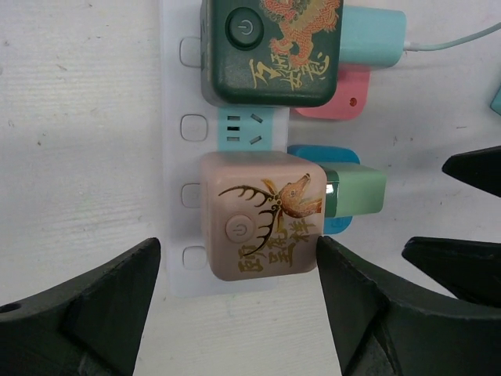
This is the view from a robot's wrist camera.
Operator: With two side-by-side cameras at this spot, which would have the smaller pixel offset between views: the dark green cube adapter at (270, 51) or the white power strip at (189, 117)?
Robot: the white power strip
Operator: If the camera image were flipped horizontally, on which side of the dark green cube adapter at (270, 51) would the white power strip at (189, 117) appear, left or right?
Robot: right
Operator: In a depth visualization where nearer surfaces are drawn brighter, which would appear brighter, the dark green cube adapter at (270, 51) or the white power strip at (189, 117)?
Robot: the dark green cube adapter
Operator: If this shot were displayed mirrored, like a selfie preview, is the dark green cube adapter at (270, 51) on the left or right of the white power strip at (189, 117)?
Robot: left
